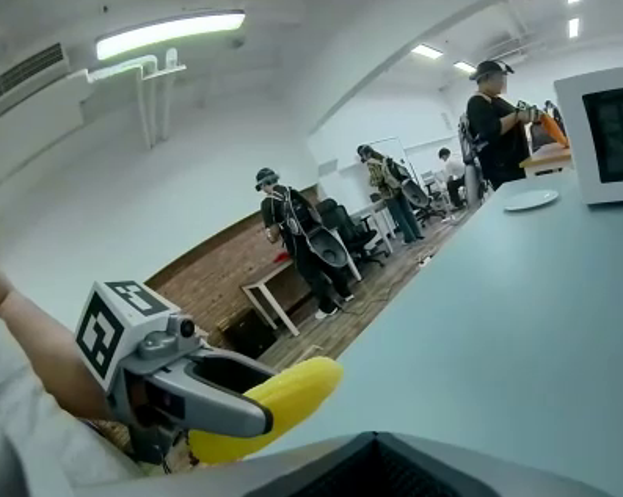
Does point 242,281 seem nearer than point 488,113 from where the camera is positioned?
No

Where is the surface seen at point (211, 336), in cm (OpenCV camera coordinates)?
(-124.1, 97.9, 274.7)

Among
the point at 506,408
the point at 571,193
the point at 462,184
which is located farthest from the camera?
the point at 462,184

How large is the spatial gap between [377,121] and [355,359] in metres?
4.995

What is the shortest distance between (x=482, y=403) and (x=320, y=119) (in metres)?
3.649

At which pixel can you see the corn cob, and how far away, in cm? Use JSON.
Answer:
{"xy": [289, 388], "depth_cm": 16.9}

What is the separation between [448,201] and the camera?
3941 mm

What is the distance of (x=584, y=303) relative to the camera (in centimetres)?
13.6

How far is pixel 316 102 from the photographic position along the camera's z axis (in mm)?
3140

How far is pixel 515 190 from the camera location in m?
0.609

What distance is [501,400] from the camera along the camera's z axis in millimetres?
120

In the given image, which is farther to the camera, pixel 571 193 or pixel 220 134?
pixel 220 134

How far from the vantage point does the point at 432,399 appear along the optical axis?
0.166 meters

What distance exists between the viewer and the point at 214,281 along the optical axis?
2.915 metres

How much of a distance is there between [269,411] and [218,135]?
139.87 inches

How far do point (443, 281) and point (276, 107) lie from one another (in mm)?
3882

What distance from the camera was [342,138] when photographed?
396.7 cm

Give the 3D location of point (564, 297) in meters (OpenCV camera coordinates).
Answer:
(0.269, 0.035, 0.162)
